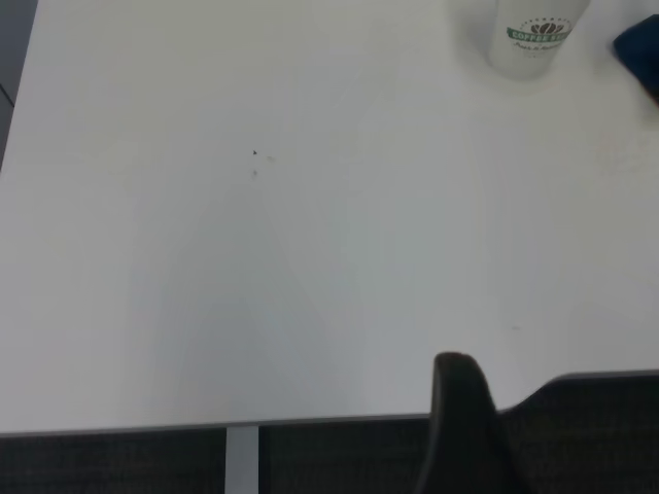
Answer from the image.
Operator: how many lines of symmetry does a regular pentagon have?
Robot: a regular pentagon has five lines of symmetry.
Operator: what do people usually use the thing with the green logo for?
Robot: drinking coffee
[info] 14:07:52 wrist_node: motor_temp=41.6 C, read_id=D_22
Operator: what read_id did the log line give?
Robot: D_22
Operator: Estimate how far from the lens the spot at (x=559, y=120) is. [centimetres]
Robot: 58.8
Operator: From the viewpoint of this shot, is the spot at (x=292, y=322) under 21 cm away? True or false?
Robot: False
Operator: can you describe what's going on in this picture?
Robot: it's a view looking down at a mostly empty white tabletop with a few small dark specks on it. there's a cup with a coffee logo near the top right and part of a dark blue item at the right edge. a dark gripper finger shows at the bottom, over a dark area past the table's edge.
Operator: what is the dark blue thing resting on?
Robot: the white tabletop
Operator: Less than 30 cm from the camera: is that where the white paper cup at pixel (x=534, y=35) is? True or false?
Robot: False
